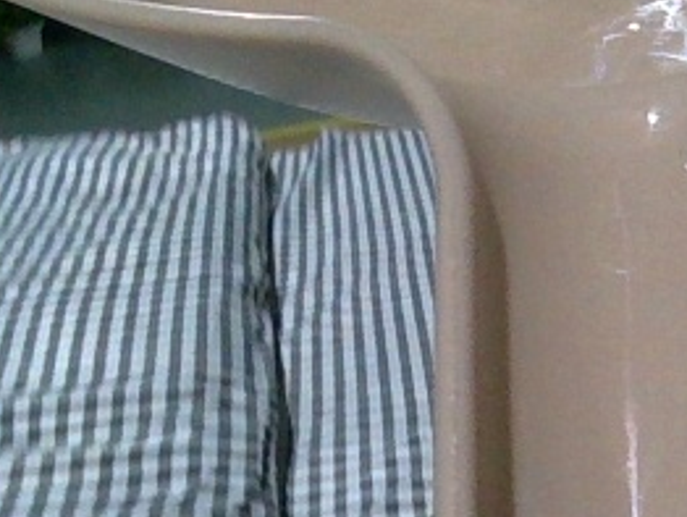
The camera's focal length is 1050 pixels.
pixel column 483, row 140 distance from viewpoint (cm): 10
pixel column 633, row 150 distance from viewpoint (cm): 10
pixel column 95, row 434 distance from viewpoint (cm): 82
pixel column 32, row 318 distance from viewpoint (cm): 99
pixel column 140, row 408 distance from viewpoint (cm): 84
